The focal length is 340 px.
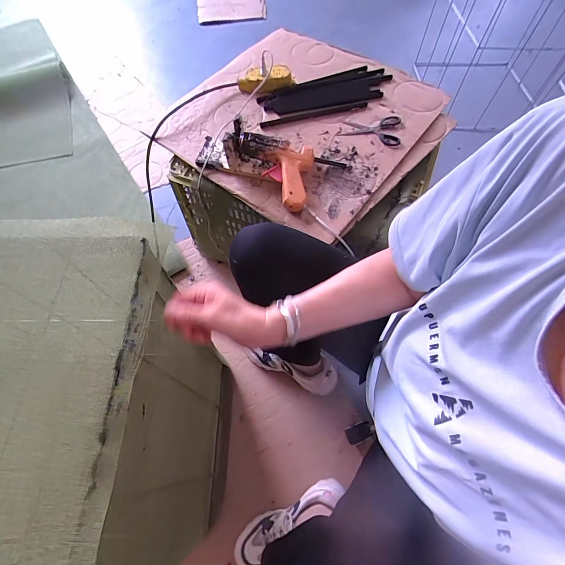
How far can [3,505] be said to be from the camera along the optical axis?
0.947 ft

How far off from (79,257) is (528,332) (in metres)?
0.45

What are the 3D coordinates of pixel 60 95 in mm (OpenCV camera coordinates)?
(-838, -705, 1278)

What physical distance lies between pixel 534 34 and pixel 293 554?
1609mm

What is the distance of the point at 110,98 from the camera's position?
53.27 inches

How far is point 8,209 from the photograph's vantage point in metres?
1.04

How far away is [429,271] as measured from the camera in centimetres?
35.1

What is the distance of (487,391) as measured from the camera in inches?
10.53

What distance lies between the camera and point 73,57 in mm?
1501

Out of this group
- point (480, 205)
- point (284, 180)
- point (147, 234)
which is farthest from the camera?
point (284, 180)

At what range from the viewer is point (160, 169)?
119.0 cm

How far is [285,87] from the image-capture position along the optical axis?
85.1 cm

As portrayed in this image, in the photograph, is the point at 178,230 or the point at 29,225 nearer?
the point at 29,225

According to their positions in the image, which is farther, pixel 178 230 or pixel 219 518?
pixel 178 230

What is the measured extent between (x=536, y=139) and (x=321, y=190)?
50.9 cm

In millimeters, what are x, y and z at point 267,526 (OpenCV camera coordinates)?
(-30, 492, 684)

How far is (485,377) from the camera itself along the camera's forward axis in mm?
274

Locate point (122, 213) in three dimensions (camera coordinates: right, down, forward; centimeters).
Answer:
(-52.0, -22.3, 110.3)

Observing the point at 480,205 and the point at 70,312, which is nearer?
the point at 480,205

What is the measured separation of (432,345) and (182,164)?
697 mm

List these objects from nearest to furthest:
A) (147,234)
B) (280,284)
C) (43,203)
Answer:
(147,234) → (280,284) → (43,203)

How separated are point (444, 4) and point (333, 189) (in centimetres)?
109.0

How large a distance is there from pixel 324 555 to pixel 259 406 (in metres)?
0.41
